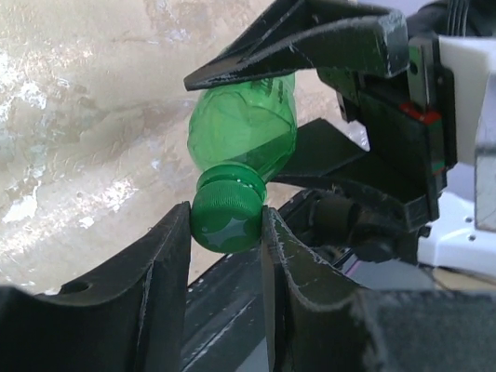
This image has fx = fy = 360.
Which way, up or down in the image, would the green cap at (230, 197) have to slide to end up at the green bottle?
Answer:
up
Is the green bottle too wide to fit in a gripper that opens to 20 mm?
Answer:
Yes.
